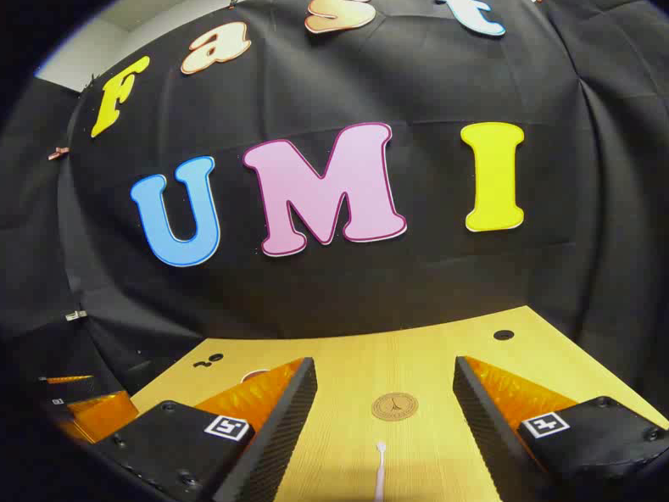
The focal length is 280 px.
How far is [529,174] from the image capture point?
53.4 cm

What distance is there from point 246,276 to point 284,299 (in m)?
0.127

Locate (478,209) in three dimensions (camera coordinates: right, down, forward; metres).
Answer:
(0.343, -0.111, 0.580)

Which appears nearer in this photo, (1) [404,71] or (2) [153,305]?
(1) [404,71]

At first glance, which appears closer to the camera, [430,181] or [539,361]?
[539,361]

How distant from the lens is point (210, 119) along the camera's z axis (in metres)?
0.591

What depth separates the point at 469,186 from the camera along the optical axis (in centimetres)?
57.3

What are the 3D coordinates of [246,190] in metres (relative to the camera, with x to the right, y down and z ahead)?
(-0.223, -0.167, 0.640)

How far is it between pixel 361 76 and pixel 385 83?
0.205 feet

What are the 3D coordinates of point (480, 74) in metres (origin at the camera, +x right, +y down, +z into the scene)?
(0.356, -0.522, 0.485)

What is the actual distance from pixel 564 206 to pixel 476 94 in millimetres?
417

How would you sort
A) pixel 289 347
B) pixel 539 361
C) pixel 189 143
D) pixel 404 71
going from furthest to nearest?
1. pixel 289 347
2. pixel 189 143
3. pixel 404 71
4. pixel 539 361

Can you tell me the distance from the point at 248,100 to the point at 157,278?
658 mm

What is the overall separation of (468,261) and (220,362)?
0.757 metres

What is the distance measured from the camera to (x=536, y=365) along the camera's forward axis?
1.272 feet

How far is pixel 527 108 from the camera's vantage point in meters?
0.488

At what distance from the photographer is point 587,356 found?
12.96 inches

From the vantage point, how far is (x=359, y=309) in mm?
709

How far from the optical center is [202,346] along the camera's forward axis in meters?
0.801

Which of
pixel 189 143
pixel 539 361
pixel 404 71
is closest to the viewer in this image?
pixel 539 361

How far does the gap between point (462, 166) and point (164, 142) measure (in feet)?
2.657

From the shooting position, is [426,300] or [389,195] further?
[426,300]

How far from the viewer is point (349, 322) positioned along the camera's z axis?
0.727m
